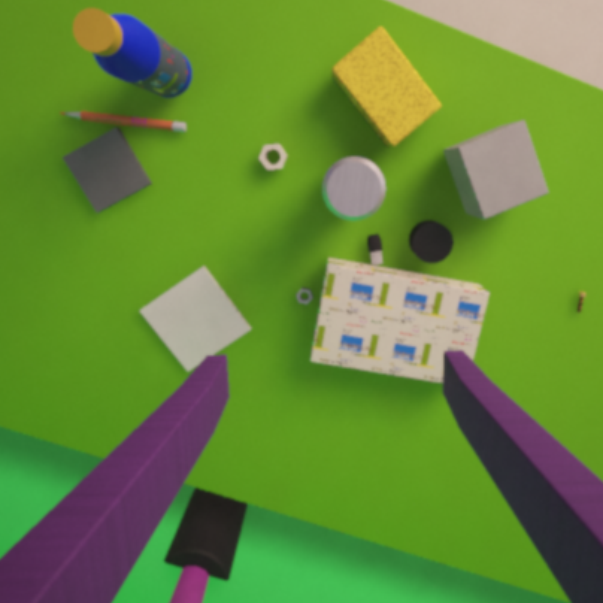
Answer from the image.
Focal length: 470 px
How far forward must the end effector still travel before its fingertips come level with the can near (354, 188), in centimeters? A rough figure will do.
26
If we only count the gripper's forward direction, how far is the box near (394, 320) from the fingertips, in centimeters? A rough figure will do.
35
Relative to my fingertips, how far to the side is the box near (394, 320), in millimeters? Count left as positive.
-66
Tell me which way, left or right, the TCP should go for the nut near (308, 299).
left
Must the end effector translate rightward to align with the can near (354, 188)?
yes
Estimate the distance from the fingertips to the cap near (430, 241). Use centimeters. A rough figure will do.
38
